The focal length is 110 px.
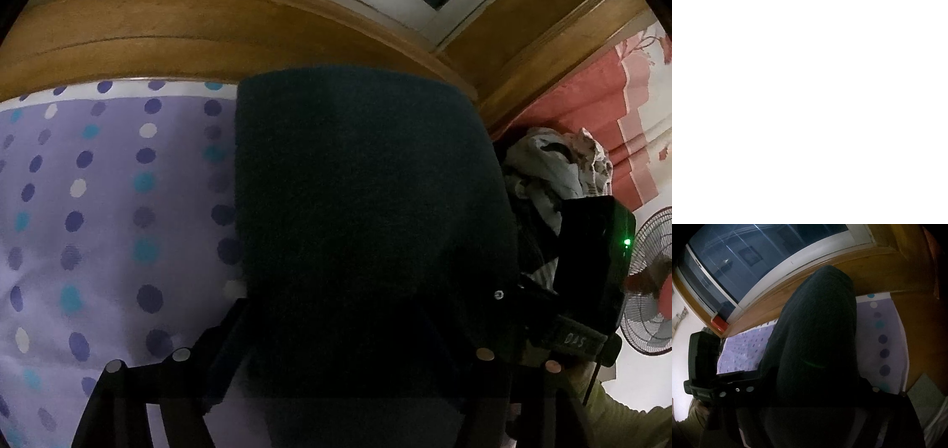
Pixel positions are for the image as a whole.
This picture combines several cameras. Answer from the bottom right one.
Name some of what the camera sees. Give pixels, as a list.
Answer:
- dark garment [818,336]
- dark window [741,258]

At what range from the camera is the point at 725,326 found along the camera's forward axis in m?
0.84
